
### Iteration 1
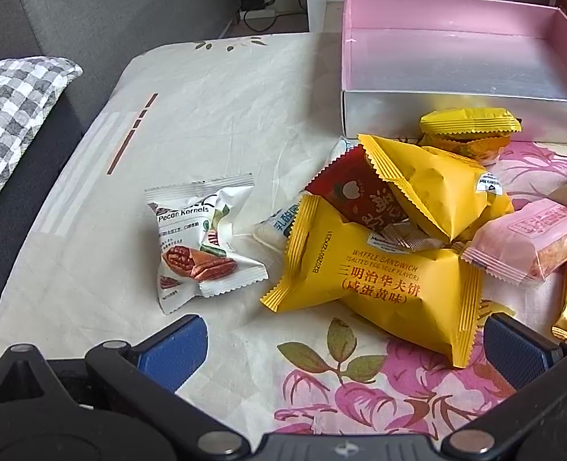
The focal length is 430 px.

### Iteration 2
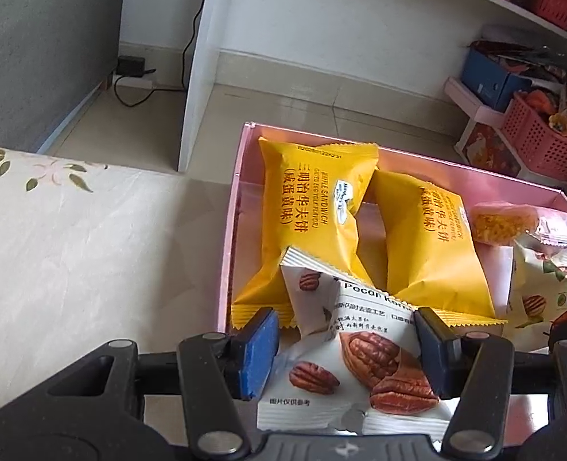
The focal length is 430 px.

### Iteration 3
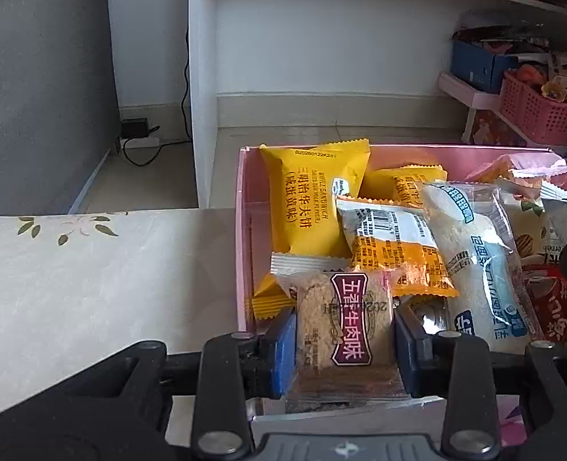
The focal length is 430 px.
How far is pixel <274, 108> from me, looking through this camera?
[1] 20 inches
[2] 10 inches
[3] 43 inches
[3] 43 inches
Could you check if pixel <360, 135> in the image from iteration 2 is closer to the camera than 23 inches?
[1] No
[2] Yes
[1] No
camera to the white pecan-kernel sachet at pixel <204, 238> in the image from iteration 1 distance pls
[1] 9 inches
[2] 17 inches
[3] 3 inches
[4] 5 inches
[1] 9 inches
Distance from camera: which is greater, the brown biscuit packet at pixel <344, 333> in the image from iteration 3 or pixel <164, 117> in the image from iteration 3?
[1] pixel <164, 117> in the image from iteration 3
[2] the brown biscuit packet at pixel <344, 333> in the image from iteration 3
[1] pixel <164, 117> in the image from iteration 3
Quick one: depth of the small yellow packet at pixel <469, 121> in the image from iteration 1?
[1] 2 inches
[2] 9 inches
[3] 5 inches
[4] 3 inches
[2] 9 inches
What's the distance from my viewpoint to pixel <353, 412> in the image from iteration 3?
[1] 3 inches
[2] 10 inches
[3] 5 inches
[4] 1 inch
[3] 5 inches
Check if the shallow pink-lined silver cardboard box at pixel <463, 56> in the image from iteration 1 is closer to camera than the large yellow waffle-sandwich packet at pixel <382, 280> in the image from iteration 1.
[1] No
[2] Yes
[1] No
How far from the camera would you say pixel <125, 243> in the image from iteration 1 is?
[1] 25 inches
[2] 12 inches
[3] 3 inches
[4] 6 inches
[2] 12 inches
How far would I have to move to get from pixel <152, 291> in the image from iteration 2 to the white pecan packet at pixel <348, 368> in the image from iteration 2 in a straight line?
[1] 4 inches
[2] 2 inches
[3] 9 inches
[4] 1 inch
[1] 4 inches
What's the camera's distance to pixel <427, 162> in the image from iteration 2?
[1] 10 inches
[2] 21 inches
[1] 10 inches
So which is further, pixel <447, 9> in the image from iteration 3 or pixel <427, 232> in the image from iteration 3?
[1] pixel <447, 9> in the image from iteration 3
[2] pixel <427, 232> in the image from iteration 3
[1] pixel <447, 9> in the image from iteration 3
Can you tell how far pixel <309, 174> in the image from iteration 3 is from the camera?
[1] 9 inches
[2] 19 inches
[1] 9 inches
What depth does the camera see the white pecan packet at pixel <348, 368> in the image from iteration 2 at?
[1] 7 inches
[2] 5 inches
[2] 5 inches
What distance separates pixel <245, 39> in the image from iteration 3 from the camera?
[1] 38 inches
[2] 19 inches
[1] 38 inches
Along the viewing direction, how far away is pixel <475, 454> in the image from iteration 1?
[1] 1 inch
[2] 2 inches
[2] 2 inches
